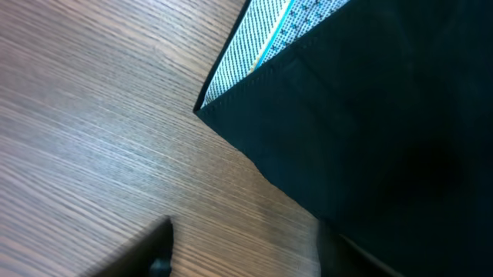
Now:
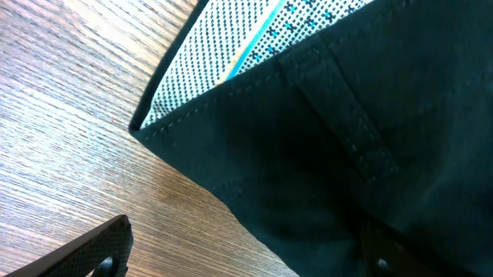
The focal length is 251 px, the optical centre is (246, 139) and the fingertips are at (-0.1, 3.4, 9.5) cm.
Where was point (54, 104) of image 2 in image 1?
[148, 104]
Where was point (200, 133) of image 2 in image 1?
[232, 111]
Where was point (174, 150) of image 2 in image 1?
[218, 122]
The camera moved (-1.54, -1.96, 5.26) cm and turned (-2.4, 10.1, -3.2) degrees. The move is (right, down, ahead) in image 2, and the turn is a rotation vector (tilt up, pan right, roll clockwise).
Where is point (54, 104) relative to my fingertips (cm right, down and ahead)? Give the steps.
In image 1: (148, 104)
Lens distortion: small
Corrected for the turn = (148, 104) rotated by (2.4, -10.1, 3.2) degrees = (94, 82)
Disparity in x = 94 − 54 = 40 px
Pixels from centre = 94 − 246 = -152 px
Depth = (focal length × move right − pixels from centre × move ahead) ÷ disparity = (251 × (-1.54) − (-152) × 5.26) ÷ 40 = (-386.54 − (-799.52)) ÷ 40 = 412.98 ÷ 40 = 10.3 cm
Right of the camera = (x − centre x) × depth ÷ focal length = (54 − 246) × 10.3 ÷ 251 = -7.9 cm
Down from the camera = (y − centre y) × depth ÷ focal length = (104 − 139) × 10.3 ÷ 251 = -1.4 cm
Offset = (right, down, depth) − fingertips = (-7.9, -1.4, 10.3) − (-0.1, 3.4, 9.5) = (-7.8, -4.8, 0.8) cm
Between the fingers? no
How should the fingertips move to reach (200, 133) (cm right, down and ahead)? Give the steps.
In image 1: (232, 111)
Lens distortion: small
Corrected for the turn = (232, 111) rotated by (2.4, -10.1, 3.2) degrees = (188, 97)
Disparity in y = 97 − 133 = -36 px
Pixels from centre = 97 − 139 = -42 px
Depth = (focal length × move down − pixels from centre × move ahead) ÷ disparity = (251 × (-1.96) − (-42) × 5.26) ÷ (-36) = (-491.96 − (-220.92)) ÷ (-36) = -271.04 ÷ (-36) = 7.5 cm
Right of the camera = (x − centre x) × depth ÷ focal length = (200 − 246) × 7.5 ÷ 251 = -1.4 cm
Down from the camera = (y − centre y) × depth ÷ focal length = (133 − 139) × 7.5 ÷ 251 = -0.2 cm
Offset = (right, down, depth) − fingertips = (-1.4, -0.2, 7.5) − (-0.1, 3.4, 9.5) = (-1.3, -3.6, -2.0) cm
Between the fingers? no
